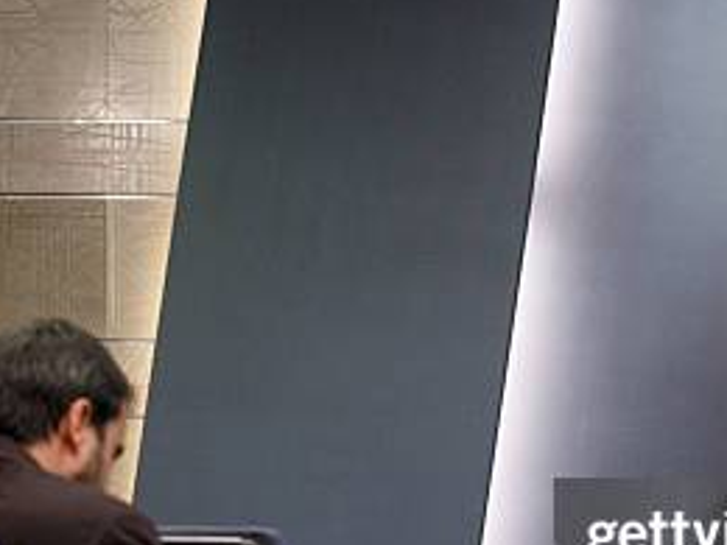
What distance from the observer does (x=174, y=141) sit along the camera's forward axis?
48.4ft

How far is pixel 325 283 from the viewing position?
46.9 feet

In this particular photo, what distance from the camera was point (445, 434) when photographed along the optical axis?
13.9m

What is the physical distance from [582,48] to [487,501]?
1.40 meters

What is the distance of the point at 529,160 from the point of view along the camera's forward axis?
14.1 m

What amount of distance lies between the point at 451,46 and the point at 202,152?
81 cm

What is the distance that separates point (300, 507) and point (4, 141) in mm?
1619

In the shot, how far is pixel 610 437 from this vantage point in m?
14.2

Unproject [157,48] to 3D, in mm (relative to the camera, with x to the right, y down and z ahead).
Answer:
(-613, -667, 14826)

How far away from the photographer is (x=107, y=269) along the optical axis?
579 inches

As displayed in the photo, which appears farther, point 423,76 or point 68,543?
point 423,76

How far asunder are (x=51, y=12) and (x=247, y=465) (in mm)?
1642

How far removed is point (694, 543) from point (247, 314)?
1.46 m

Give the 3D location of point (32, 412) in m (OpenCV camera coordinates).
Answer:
(-0.44, 0.18, 6.56)

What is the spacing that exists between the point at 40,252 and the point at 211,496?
1.11m

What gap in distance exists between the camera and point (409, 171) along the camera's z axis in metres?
14.3

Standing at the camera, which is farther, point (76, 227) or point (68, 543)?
point (76, 227)

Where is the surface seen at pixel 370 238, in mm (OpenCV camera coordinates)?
(20, -96, 14263)

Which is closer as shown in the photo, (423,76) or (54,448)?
(54,448)

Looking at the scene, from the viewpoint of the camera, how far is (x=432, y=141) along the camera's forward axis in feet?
46.9

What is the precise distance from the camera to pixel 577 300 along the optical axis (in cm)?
1436
